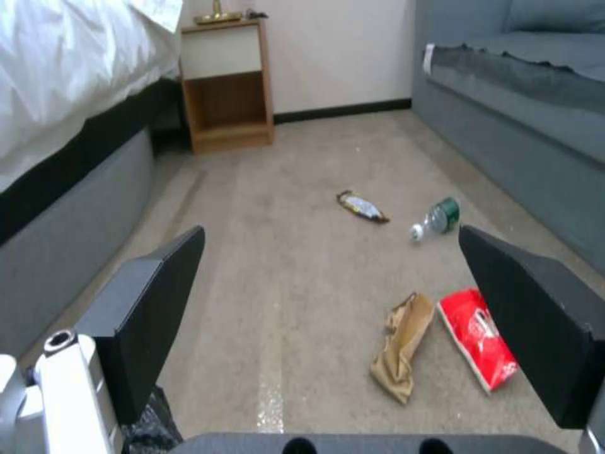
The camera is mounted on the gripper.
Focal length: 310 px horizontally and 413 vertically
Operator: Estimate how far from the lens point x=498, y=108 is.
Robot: 94.4 cm
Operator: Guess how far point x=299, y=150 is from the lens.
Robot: 147.9 cm
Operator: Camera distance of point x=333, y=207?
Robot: 101.7 cm
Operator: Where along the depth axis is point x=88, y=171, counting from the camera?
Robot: 86.0 cm
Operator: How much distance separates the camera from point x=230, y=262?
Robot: 83.9 cm
